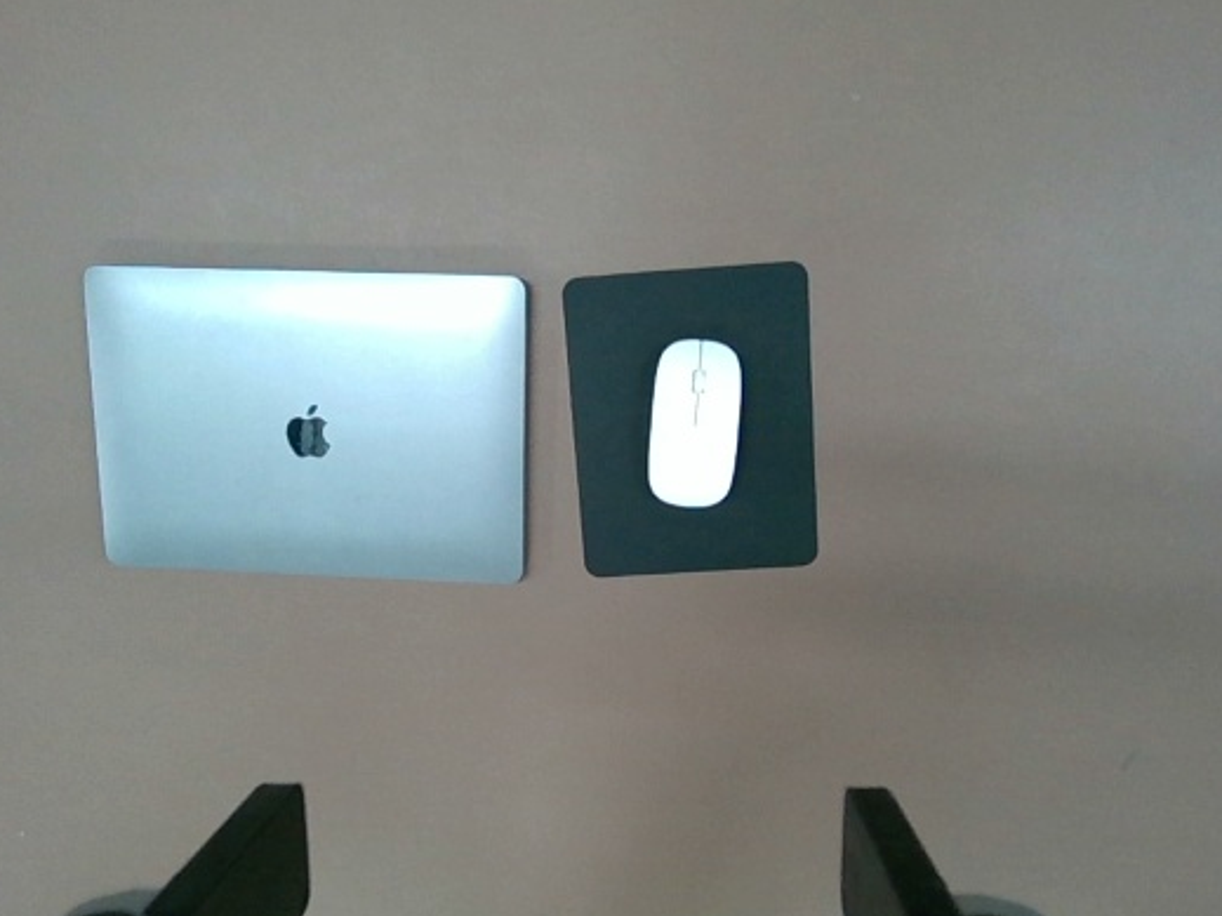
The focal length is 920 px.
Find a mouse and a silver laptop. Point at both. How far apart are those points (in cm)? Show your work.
Mouse: pixel (700, 380), depth ~ 60.6 cm
Silver laptop: pixel (302, 422), depth ~ 63.2 cm
Gap in the image plane ~ 27.5 cm
Depth gap = 63.2 - 60.6 = 2.6 cm
Straight-line distance = sqrt(gap in the image plane**2 + depth gap**2) = sqrt(27.5**2 + 2.6**2) = 27.6 cm
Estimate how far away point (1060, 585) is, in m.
0.640
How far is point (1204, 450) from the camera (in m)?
0.619
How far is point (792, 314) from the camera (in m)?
0.613
